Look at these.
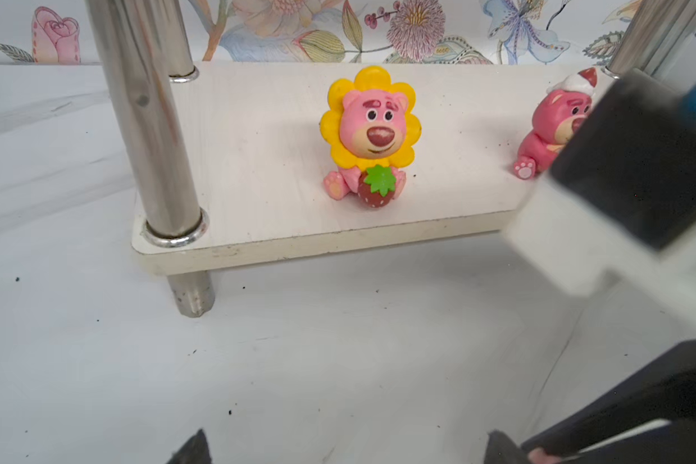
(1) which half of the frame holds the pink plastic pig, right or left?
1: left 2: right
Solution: 2
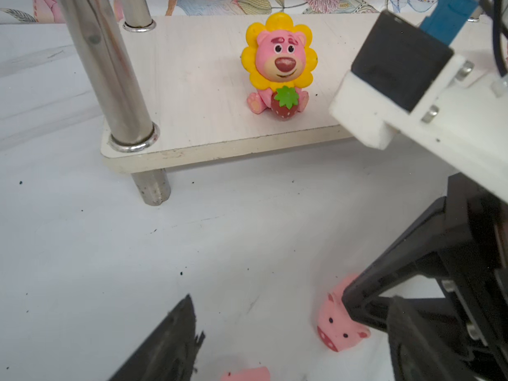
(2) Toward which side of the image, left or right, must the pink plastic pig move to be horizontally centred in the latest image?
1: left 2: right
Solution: 1
